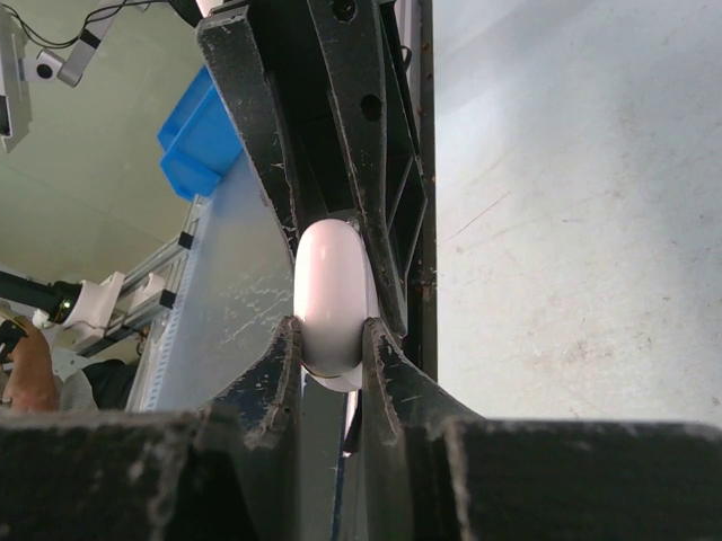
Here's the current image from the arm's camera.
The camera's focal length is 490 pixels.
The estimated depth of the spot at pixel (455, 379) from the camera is 0.360 metres.
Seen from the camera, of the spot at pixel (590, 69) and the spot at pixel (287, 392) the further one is the spot at pixel (590, 69).
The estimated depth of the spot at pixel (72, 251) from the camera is 1.853 metres.
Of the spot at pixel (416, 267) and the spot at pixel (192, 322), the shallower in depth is the spot at pixel (416, 267).
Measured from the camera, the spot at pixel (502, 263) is 0.375 metres away.
